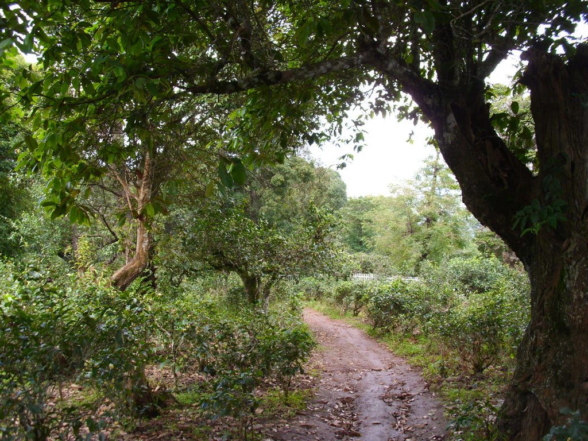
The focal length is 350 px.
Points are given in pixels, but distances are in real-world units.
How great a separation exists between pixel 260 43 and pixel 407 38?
158 cm

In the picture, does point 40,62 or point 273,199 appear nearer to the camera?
point 40,62

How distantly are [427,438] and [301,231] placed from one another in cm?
459

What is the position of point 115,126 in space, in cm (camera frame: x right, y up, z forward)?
(-170, 89, 334)

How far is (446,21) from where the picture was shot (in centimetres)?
309

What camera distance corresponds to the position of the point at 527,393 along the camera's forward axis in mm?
2541

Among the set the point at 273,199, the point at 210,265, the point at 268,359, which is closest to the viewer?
the point at 268,359

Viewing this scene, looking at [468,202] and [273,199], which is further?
[273,199]

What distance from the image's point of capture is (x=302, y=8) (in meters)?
4.36

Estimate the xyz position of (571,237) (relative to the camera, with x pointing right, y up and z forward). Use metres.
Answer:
(1.96, -0.12, 2.48)

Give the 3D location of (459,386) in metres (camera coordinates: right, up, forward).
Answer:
(2.34, -2.35, 4.97)

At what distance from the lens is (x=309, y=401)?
496cm

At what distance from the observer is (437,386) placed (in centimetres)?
528

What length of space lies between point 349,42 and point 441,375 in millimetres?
4987

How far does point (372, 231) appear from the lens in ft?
107

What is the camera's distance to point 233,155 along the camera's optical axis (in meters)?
3.99

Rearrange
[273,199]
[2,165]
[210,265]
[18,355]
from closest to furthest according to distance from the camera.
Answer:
1. [18,355]
2. [210,265]
3. [2,165]
4. [273,199]

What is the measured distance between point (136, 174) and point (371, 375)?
558 cm

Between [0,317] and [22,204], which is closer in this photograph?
[0,317]

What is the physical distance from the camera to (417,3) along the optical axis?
87.1 inches

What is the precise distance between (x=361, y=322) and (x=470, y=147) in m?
10.0

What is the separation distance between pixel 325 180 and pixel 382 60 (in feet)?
51.3

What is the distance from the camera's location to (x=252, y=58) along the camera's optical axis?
3121 mm
